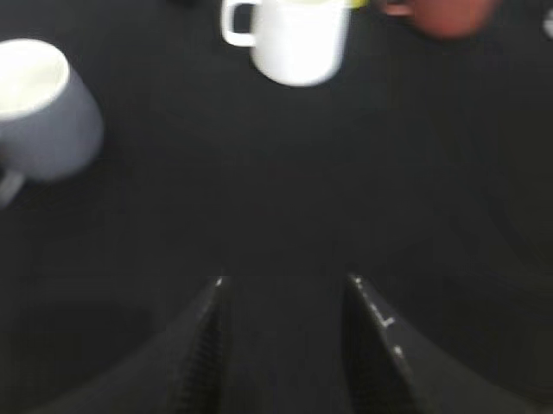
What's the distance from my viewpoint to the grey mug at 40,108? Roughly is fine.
I'd estimate 29 cm.
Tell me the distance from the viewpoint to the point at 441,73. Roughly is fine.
Approximately 45 cm.
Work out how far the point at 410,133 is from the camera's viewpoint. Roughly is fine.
Around 40 cm.
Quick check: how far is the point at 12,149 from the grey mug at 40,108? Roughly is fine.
Roughly 4 cm.
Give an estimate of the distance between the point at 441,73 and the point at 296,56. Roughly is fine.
My estimate is 16 cm.
